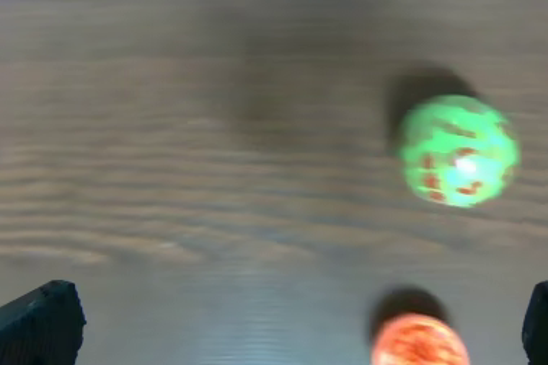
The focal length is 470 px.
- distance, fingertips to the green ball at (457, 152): 18 cm
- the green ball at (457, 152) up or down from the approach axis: down
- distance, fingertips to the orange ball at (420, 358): 21 cm
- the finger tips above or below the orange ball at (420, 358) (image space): above
